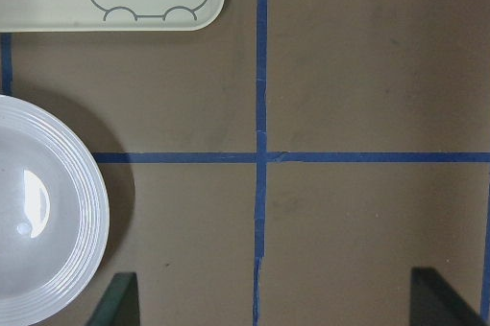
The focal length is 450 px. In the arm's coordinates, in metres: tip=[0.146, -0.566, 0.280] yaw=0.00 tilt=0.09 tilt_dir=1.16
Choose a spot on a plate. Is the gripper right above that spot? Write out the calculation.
Plate: at (19, 200)
Spot straight below the gripper: (241, 169)
Error right in the picture ~ -0.216 m
Error up in the picture ~ -0.025 m
Picture right, in the arm's axes = (cos(yaw), sin(yaw)) = (cos(0.00), sin(0.00)) = (1.000, 0.000)
Picture up, in the arm's axes = (-sin(yaw), cos(yaw)) = (0.000, 1.000)
Move = error right * picture right + error up * picture up = -0.216 * (1.000, 0.000) + (-0.025) * (0.000, 1.000) = (-0.216, -0.025) m
Goal = tip + move = (0.146, -0.566) + (-0.216, -0.025) = (-0.070, -0.591) m
Distance to move = sqrt((-0.216)**2 + (-0.025)**2) = 0.217 m
Lined up (within 0.02 m)? 0.217 >= 0.02, so no
